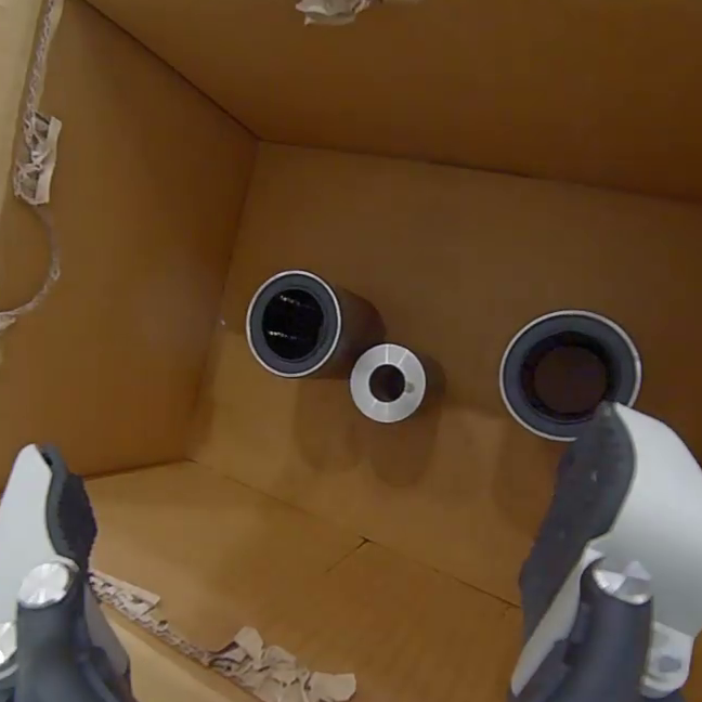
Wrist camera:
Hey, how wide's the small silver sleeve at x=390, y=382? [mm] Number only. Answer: 38
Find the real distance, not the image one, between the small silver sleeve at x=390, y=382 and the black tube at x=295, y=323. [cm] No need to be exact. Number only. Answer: 6
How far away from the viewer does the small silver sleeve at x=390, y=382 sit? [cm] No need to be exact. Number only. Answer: 26
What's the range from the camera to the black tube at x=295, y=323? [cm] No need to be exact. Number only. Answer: 27
